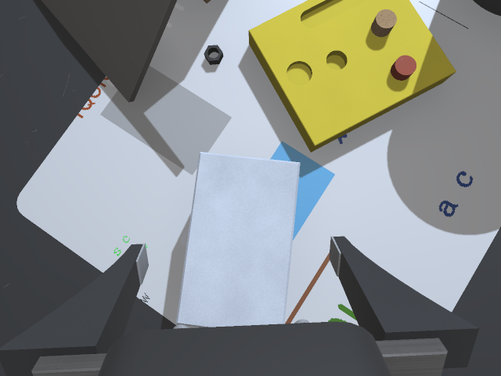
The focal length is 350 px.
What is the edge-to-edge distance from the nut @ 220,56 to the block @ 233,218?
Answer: 3 inches
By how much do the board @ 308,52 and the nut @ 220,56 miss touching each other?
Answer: 1 inch
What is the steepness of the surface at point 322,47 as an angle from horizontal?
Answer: 0°
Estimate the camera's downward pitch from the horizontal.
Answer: 82°
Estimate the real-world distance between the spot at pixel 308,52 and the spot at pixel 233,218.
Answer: 6 inches
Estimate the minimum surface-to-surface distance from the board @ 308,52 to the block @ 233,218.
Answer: 1 inch
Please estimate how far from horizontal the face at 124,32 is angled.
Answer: 45°
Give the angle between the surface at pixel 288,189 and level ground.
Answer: 0°
